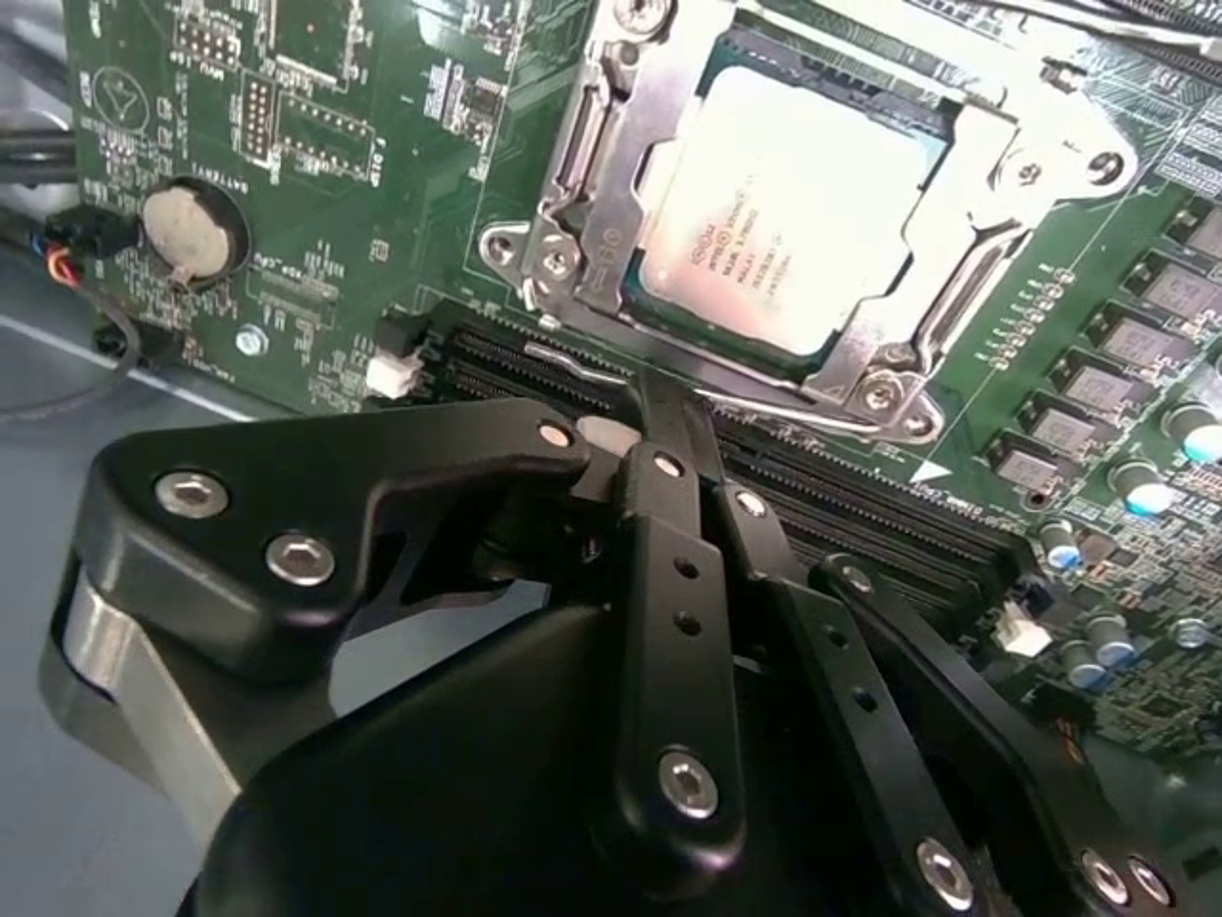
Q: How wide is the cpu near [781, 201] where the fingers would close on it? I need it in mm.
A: 45
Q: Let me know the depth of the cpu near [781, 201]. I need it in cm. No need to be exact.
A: 13
